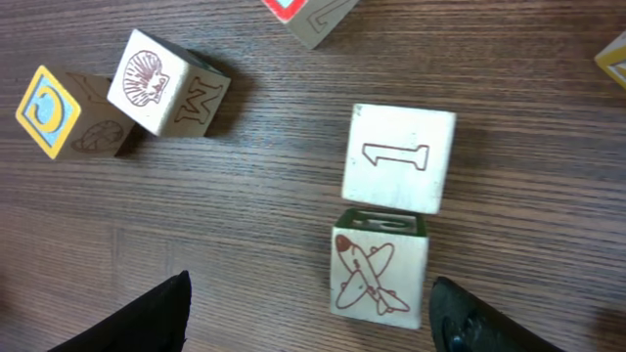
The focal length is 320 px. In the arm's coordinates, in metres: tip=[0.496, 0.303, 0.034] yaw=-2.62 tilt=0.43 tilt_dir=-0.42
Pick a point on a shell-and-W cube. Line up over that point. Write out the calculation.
Shell-and-W cube: pixel (167, 83)
Where the gripper would land: (336, 249)
Error right in the picture ~ -0.056 m
Error up in the picture ~ 0.067 m
Picture right, in the arm's axes = (cos(yaw), sin(yaw)) = (cos(-2.62), sin(-2.62)) = (-0.867, -0.498)
Picture up, in the arm's axes = (-sin(yaw), cos(yaw)) = (0.498, -0.867)
Move = error right * picture right + error up * picture up = -0.056 * (-0.867, -0.498) + 0.067 * (0.498, -0.867) = (0.082, -0.030) m
Goal = tip + move = (0.496, 0.303) + (0.082, -0.030) = (0.578, 0.273) m
Distance to move = sqrt(0.082**2 + (-0.030)**2) = 0.087 m
Lined up to begin with (within 0.02 m)? 0.087 >= 0.02, so no
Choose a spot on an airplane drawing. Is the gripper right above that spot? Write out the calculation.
Airplane drawing: pixel (368, 270)
Where the gripper would land: (336, 249)
Error right in the picture ~ 0.017 m
Error up in the picture ~ 0.005 m, after correcting for the viewing angle (in raw pixels, the point is below the landing spot)
Picture right, in the arm's axes = (cos(yaw), sin(yaw)) = (cos(-2.62), sin(-2.62)) = (-0.867, -0.498)
Picture up, in the arm's axes = (-sin(yaw), cos(yaw)) = (0.498, -0.867)
Move = error right * picture right + error up * picture up = 0.017 * (-0.867, -0.498) + 0.005 * (0.498, -0.867) = (-0.012, -0.013) m
Goal = tip + move = (0.496, 0.303) + (-0.012, -0.013) = (0.484, 0.290) m
Distance to move = sqrt((-0.012)**2 + (-0.013)**2) = 0.018 m
Lined up (within 0.02 m)? 0.018 < 0.02, so yes
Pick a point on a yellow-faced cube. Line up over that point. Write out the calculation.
Yellow-faced cube: pixel (54, 111)
Where the gripper would land: (336, 249)
Error right in the picture ~ -0.113 m
Error up in the picture ~ 0.058 m
Picture right, in the arm's axes = (cos(yaw), sin(yaw)) = (cos(-2.62), sin(-2.62)) = (-0.867, -0.498)
Picture up, in the arm's axes = (-sin(yaw), cos(yaw)) = (0.498, -0.867)
Move = error right * picture right + error up * picture up = -0.113 * (-0.867, -0.498) + 0.058 * (0.498, -0.867) = (0.127, 0.006) m
Goal = tip + move = (0.496, 0.303) + (0.127, 0.006) = (0.623, 0.309) m
Distance to move = sqrt(0.127**2 + 0.006**2) = 0.127 m
Lined up to begin with (within 0.02 m)? 0.127 >= 0.02, so no
